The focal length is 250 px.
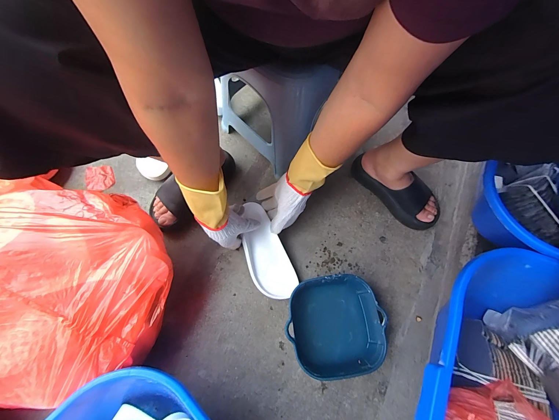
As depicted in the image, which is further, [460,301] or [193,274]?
[193,274]

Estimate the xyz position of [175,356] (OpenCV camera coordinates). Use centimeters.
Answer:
(-22.4, 31.7, 53.5)

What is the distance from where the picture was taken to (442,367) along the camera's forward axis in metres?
0.334

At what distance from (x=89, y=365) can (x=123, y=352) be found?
0.051 metres

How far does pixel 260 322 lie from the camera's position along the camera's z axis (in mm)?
567

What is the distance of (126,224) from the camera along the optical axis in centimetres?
45.4

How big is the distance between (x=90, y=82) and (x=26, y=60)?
4.5 centimetres

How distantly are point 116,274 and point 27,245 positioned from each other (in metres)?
0.143

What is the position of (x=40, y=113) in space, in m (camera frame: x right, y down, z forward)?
(-0.241, -0.097, 0.249)

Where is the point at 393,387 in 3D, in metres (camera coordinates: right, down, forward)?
(0.244, 0.379, 0.529)

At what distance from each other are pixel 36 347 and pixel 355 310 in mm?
584

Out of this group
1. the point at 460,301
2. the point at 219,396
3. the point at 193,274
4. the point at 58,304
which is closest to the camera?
the point at 460,301

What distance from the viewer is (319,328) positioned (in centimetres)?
55.5

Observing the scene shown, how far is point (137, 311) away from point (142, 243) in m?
0.117

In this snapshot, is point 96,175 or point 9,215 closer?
point 9,215

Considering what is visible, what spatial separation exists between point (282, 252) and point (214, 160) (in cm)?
31.9

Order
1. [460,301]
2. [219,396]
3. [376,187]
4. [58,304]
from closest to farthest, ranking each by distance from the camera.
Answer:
[460,301] < [58,304] < [219,396] < [376,187]

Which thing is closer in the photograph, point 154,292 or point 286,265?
point 154,292

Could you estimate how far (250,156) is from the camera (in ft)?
2.374

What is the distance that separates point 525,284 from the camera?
447mm

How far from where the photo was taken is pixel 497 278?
47.2cm

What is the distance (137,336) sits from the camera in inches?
17.02

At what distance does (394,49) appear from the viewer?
0.233 metres
